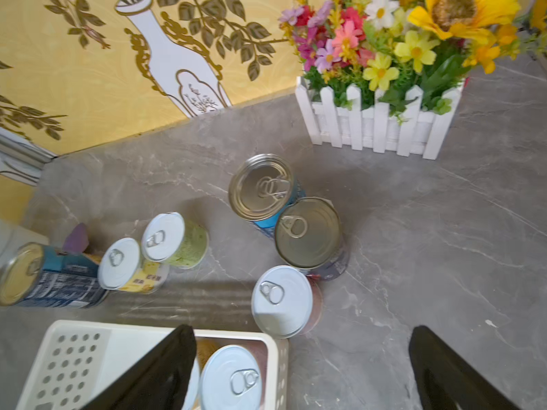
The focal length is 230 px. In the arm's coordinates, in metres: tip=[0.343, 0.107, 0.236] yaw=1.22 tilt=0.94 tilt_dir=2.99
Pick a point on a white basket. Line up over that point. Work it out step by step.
White basket: at (87, 352)
Going straight down, the gripper lands at: (347, 330)
Offset right in the picture ≈ -0.392 m
Offset up in the picture ≈ -0.032 m
Picture right, in the arm's axes = (cos(yaw), sin(yaw)) = (cos(1.22), sin(1.22)) = (0.344, 0.939)
Picture up, in the arm's axes = (-sin(yaw), cos(yaw)) = (-0.939, 0.344)
Move = offset right · picture right + offset up · picture up = -0.392 · (0.344, 0.939) + (-0.032) · (-0.939, 0.344) = (-0.105, -0.379) m
Target = tip + move = (0.343, 0.107) + (-0.105, -0.379) = (0.238, -0.272) m
Length of the move = √((-0.105)² + (-0.379)²) = 0.393 m
Lined up before moving (within 0.02 m)? 0.393 ≥ 0.02, so no
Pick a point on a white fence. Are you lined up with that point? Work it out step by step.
White fence: at (367, 128)
Going straight down, the gripper lands at: (347, 330)
Offset right in the picture ≈ 0.056 m
Offset up in the picture ≈ 0.260 m
Picture right, in the arm's axes = (cos(yaw), sin(yaw)) = (cos(1.22), sin(1.22)) = (0.344, 0.939)
Picture up, in the arm's axes = (-sin(yaw), cos(yaw)) = (-0.939, 0.344)
Move = offset right · picture right + offset up · picture up = 0.056 · (0.344, 0.939) + 0.260 · (-0.939, 0.344) = (-0.225, 0.142) m
Target = tip + move = (0.343, 0.107) + (-0.225, 0.142) = (0.118, 0.249) m
Length of the move = √((-0.225)² + 0.142²) = 0.266 m
Lined up (within 0.02 m)? 0.266 ≥ 0.02, so no
